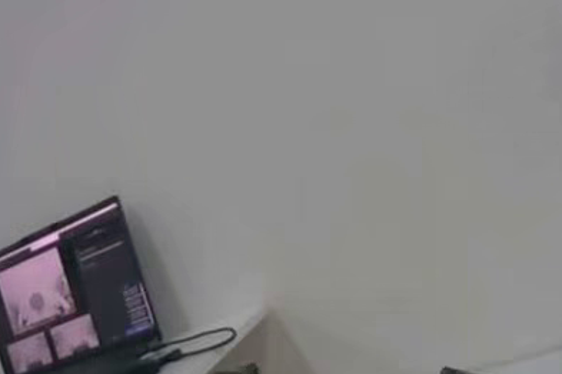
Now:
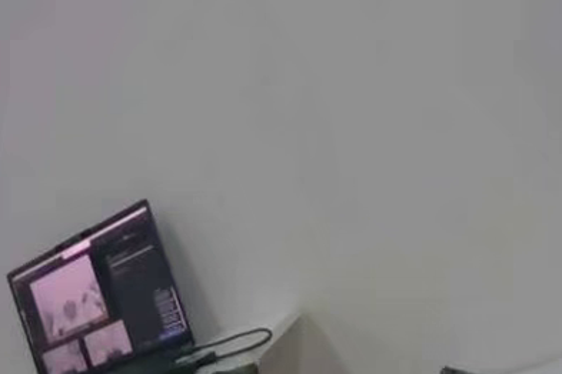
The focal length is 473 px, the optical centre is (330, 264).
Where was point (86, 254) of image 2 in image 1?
[54, 248]
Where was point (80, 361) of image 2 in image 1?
[46, 354]
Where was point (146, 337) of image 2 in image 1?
[113, 332]
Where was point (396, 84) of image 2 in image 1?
[366, 97]
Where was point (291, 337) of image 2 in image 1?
[256, 337]
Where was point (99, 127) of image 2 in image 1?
[71, 121]
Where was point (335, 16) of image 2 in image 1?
[309, 27]
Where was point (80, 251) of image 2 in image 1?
[48, 244]
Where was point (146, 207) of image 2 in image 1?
[117, 203]
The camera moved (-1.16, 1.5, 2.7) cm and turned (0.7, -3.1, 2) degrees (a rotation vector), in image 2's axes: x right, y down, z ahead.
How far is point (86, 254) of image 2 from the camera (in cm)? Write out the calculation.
In image 1: (54, 248)
Lens distortion: small
Without the rotation = (54, 248) rotated by (-0.7, 3.1, -2) degrees = (87, 263)
Parallax in y = 263 - 254 = 9 px, too small to triangulate
Depth ≈ 85.1 cm
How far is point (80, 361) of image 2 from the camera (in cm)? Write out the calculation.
In image 1: (46, 354)
Lens distortion: small
Without the rotation = (46, 354) rotated by (-0.7, 3.1, -2) degrees = (82, 366)
Parallax in y = 366 - 361 = 5 px, too small to triangulate
Depth ≈ 86.2 cm
